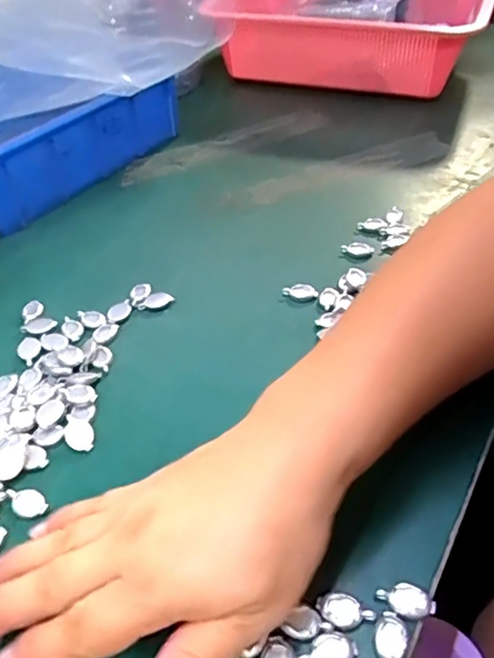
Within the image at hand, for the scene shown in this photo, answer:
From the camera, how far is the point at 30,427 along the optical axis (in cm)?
30.5

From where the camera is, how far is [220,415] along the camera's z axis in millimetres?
320

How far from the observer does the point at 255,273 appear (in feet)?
1.341

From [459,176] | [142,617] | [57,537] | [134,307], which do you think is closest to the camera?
[142,617]

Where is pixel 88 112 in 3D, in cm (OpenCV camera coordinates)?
(-12.7, -17.3, 44.6)

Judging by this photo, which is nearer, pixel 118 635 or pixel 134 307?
pixel 118 635

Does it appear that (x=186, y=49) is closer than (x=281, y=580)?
No

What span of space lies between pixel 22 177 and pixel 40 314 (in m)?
0.128

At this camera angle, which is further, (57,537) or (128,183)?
(128,183)

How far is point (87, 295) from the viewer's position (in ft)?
1.280

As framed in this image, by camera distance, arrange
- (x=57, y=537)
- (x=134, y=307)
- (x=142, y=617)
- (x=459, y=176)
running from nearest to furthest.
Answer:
(x=142, y=617), (x=57, y=537), (x=134, y=307), (x=459, y=176)

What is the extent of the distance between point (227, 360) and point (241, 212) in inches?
6.39

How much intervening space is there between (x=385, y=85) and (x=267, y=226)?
0.883 feet

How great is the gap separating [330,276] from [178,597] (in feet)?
0.818

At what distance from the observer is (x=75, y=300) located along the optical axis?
0.386 metres

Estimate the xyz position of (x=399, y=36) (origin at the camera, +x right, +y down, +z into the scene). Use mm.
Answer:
(145, -279, 538)

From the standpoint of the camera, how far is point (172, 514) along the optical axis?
0.212m

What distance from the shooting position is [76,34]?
0.583m

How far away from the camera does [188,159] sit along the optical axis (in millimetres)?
527

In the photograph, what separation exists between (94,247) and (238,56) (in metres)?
0.317

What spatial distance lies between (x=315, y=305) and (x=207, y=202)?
0.516 feet

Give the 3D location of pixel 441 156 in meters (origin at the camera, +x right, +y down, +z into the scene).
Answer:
(0.177, -0.158, 0.519)

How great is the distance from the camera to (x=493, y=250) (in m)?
0.263
